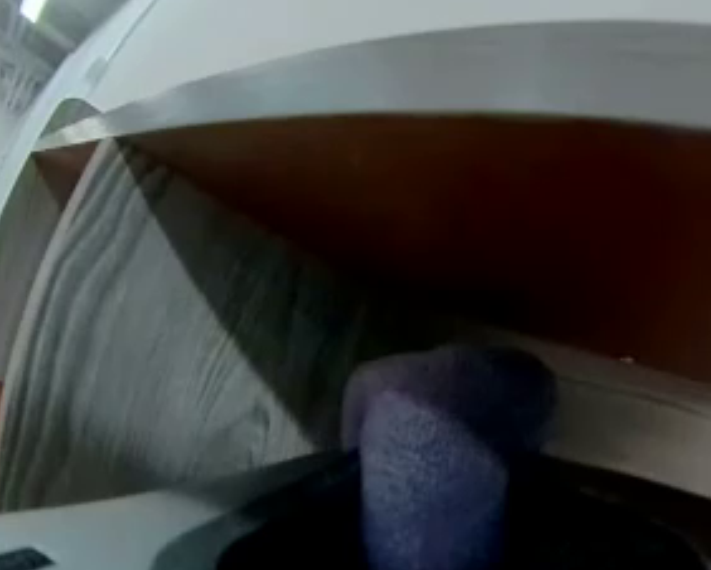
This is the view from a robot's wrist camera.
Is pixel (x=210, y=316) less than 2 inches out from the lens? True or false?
false
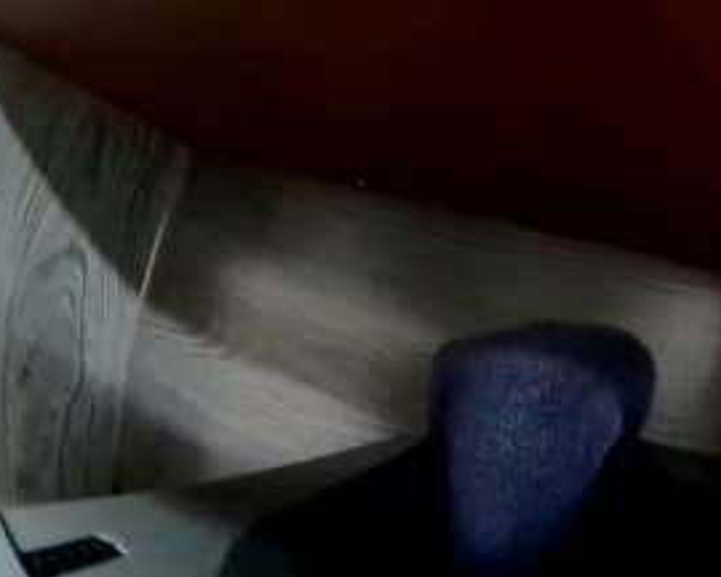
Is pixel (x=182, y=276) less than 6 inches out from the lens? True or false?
false
